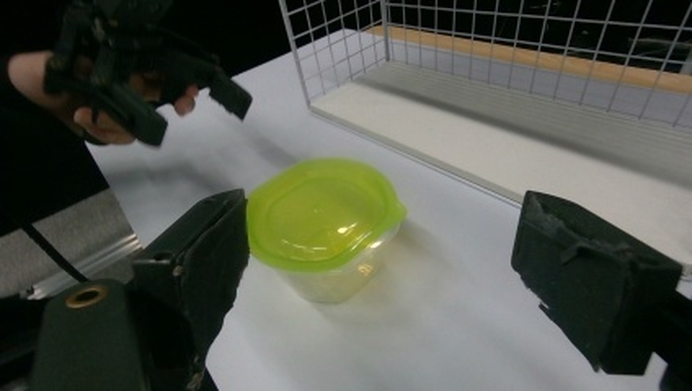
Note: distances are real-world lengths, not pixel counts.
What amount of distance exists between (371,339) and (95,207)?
4.681ft

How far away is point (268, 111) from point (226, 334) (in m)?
0.326

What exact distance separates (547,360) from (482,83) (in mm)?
325

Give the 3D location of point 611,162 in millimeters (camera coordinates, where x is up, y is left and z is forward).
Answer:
(27, -222, 293)

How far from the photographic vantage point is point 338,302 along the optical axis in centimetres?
25.0

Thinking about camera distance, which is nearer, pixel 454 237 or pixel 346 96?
pixel 454 237

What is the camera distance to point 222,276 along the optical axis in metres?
0.078

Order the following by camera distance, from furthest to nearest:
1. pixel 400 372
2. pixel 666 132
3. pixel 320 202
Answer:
pixel 666 132
pixel 320 202
pixel 400 372

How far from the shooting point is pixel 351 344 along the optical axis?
225 mm

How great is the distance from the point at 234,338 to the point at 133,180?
0.878 feet

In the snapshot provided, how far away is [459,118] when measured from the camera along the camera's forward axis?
0.379 m

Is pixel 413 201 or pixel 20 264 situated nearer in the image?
pixel 413 201

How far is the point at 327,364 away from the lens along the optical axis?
0.219 m

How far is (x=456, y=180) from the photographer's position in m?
0.325

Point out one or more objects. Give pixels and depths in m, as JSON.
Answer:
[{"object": "container", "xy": [317, 210], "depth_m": 0.240}]

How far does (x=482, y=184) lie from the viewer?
1.011ft

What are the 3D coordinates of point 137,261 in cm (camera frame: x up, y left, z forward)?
(-1.2, 3.6, 6.1)

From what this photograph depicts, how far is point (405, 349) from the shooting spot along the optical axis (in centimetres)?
21.8
